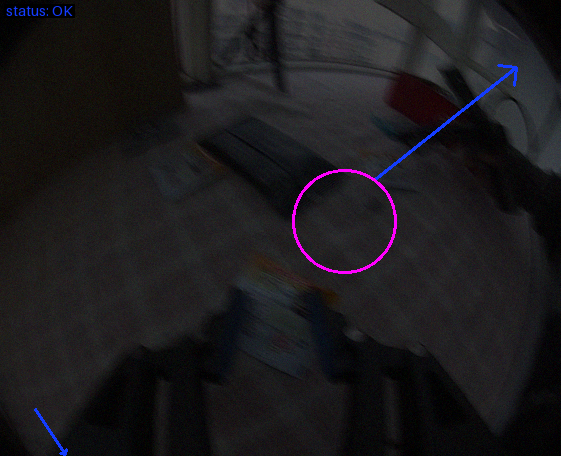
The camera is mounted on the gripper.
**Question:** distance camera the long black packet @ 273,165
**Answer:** Approx. 17.7 centimeters

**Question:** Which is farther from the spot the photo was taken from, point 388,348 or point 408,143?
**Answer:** Point 408,143

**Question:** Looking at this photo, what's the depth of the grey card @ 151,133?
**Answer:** Approx. 21.4 centimeters

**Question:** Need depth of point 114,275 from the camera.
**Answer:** Approx. 12.5 centimeters

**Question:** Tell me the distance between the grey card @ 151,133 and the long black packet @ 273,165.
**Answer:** Approx. 17.4 centimeters

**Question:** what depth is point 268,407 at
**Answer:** Approx. 9.3 centimeters

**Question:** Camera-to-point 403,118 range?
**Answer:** Approx. 33.0 centimeters

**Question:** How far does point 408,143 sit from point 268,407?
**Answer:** Approx. 35.6 centimeters

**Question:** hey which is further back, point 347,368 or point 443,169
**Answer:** Point 443,169

